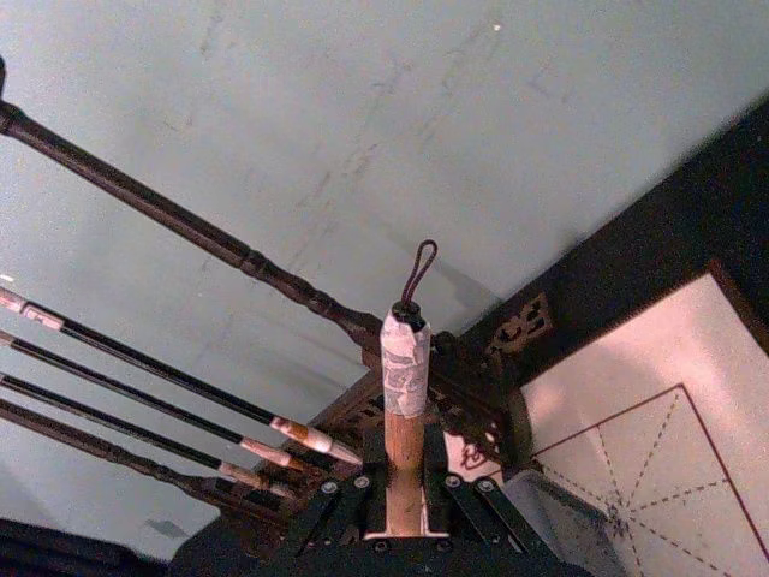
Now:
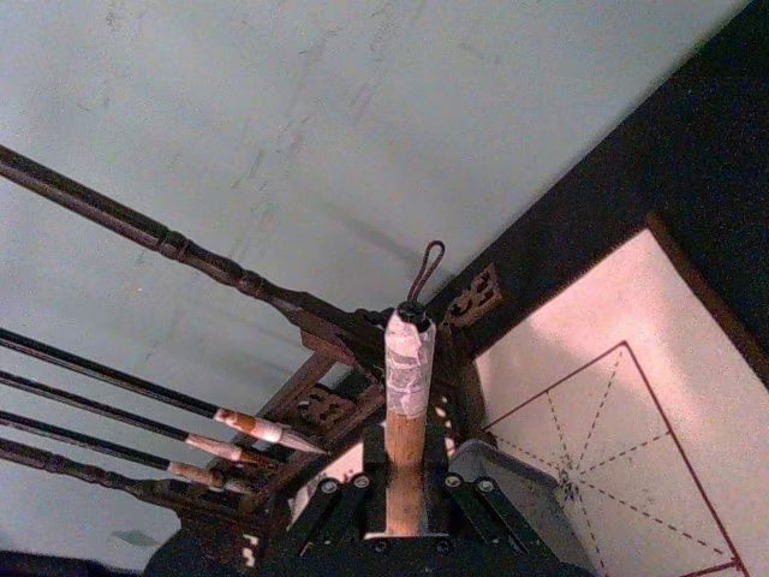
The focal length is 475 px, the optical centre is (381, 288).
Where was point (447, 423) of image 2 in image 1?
[495, 449]
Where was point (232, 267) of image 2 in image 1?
[305, 287]
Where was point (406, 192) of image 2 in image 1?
[464, 219]
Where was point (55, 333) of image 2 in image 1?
[118, 329]
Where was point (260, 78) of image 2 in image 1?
[335, 107]
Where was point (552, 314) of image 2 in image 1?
[605, 349]
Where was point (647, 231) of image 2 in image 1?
[709, 276]
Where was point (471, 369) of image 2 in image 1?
[519, 396]
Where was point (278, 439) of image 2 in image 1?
[328, 449]
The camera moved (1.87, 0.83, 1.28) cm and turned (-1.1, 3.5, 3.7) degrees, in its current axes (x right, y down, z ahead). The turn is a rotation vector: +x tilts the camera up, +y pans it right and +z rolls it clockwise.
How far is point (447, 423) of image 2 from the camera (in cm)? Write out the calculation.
In image 1: (495, 449)
Lens distortion: small
With the camera's turn undone = (495, 449) rotated by (1.1, -3.5, -3.7) degrees = (474, 430)
Parallax in x = 474 - 447 = 27 px
Pixels from centre = 474 - 381 = 93 px
Depth = (focal length × move right - pixels from centre × move ahead) / parallax = (475 × 1.87 - 93 × 1.28) / 27 = (888.25 - 119.04) / 27 = 769.21 / 27 = 28.5 cm
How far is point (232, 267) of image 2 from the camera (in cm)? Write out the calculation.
In image 1: (305, 287)
Lens distortion: small
With the camera's turn undone = (305, 287) rotated by (1.1, -3.5, -3.7) degrees = (275, 284)
Parallax in x = 275 - 232 = 43 px
Pixels from centre = 275 - 381 = -106 px
Depth = (focal length × move right - pixels from centre × move ahead) / parallax = (475 × 1.87 - (-106) × 1.28) / 43 = (888.25 - (-135.68)) / 43 = 1023.93 / 43 = 23.8 cm
